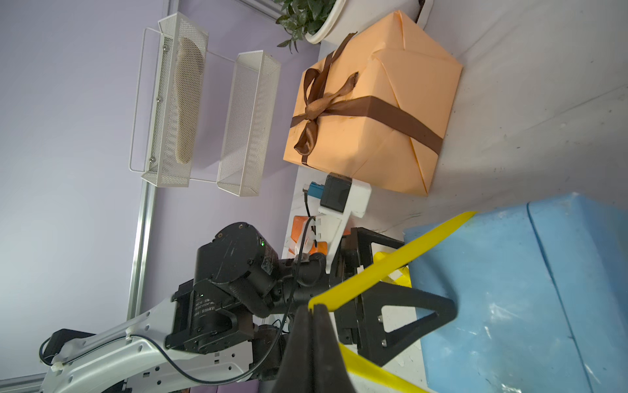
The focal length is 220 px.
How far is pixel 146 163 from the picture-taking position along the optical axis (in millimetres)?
554

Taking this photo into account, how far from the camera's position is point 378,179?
26.2 centimetres

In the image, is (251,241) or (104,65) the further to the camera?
(104,65)

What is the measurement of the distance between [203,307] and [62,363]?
0.19 metres

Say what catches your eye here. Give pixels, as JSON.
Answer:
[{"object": "yellow ribbon", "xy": [390, 269]}]

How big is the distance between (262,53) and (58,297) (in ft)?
2.44

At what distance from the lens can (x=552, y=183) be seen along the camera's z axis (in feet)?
0.65

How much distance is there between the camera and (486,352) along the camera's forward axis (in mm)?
164

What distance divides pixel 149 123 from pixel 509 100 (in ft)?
2.31

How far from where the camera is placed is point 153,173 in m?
0.54

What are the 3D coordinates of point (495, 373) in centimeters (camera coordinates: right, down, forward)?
(13.3, 12.1, 15.7)

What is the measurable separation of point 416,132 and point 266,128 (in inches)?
15.22

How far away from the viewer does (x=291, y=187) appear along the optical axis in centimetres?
75.9

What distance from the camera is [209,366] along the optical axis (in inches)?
14.31

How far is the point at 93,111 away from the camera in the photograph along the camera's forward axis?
51.2 cm

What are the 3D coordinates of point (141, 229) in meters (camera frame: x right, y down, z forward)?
(-0.446, 0.093, 0.581)

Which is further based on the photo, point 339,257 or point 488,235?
point 339,257

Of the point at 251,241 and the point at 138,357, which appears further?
the point at 138,357
